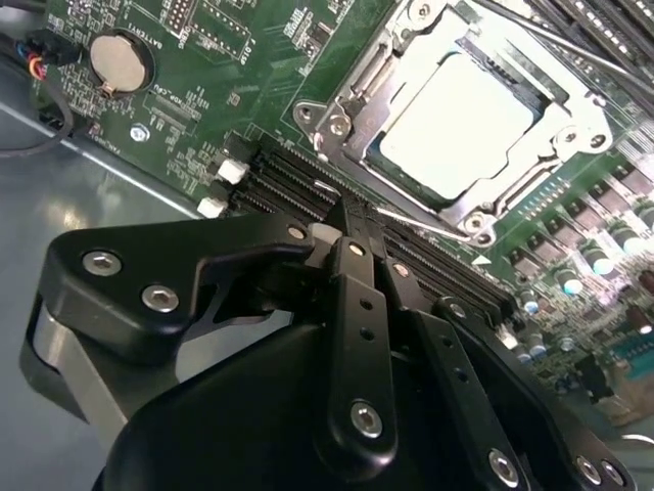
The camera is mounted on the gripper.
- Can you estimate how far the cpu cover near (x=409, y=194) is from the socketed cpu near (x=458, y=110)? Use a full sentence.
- The socketed cpu near (x=458, y=110) and the cpu cover near (x=409, y=194) sit about 0.038 m from each other.
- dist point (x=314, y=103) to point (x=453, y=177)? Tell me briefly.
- Point (x=314, y=103) and point (x=453, y=177) are 0.060 m apart.
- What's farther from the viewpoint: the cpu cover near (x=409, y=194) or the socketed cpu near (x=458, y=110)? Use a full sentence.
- From the camera's viewpoint, the farther of the cpu cover near (x=409, y=194) and the socketed cpu near (x=458, y=110) is the cpu cover.
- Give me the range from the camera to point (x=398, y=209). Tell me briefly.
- Point (x=398, y=209) has a depth from the camera of 0.174 m.
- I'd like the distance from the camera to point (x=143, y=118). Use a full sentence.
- Seen from the camera, point (x=143, y=118) lies at a depth of 0.162 m.
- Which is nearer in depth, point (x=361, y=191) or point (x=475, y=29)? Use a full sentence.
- Between point (x=361, y=191) and point (x=475, y=29), the lens is nearest to point (x=475, y=29).
